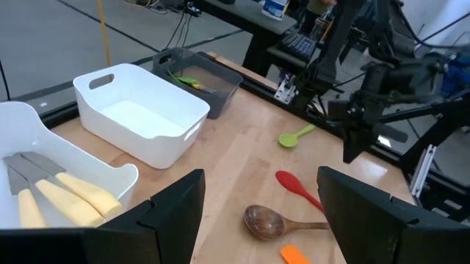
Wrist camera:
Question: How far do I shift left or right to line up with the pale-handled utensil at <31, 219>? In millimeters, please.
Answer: left: 199 mm

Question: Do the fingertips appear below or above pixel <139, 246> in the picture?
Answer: above

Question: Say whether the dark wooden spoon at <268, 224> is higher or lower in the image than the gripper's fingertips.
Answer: lower

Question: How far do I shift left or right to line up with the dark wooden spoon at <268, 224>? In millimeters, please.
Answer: right: 36 mm

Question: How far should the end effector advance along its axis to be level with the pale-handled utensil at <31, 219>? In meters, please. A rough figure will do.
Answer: around 0.08 m

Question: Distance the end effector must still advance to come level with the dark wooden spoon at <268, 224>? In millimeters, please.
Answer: around 189 mm

